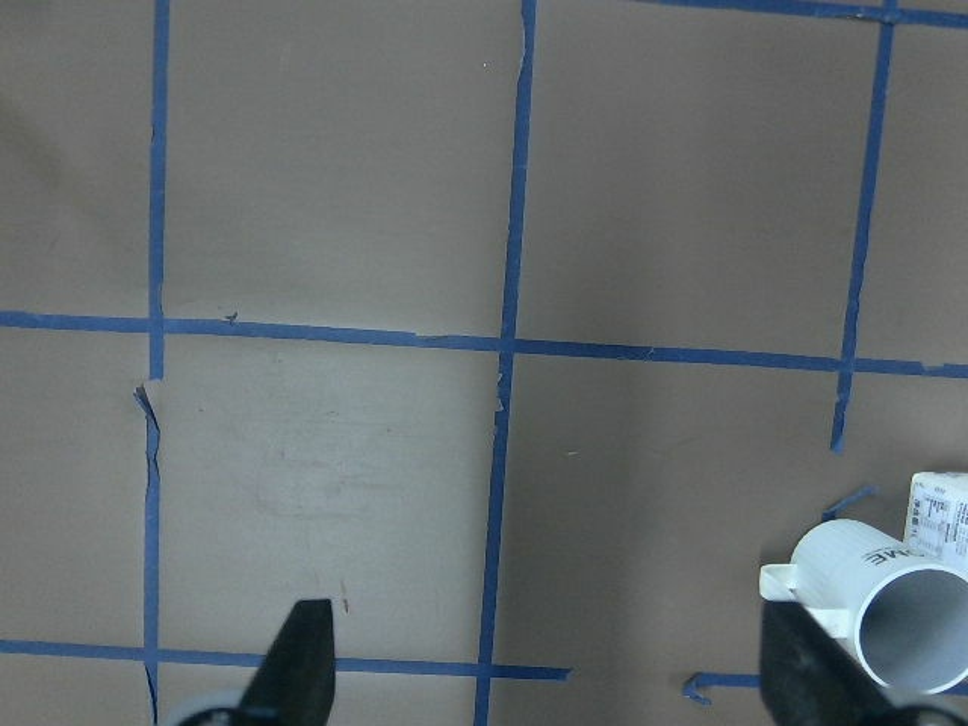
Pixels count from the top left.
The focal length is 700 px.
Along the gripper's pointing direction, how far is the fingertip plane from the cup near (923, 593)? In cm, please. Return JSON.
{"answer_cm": 28.9}
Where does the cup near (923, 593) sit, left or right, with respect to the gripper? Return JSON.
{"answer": "right"}
